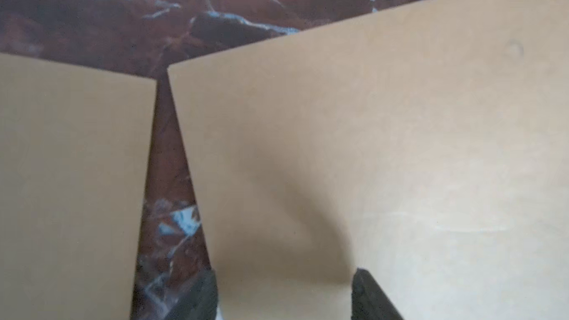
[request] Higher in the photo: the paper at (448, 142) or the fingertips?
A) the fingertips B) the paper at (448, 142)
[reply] B
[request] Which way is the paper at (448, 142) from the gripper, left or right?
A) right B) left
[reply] A
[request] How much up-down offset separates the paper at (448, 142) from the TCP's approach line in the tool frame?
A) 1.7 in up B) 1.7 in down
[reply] A
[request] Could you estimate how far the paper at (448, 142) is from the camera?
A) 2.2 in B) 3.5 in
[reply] B
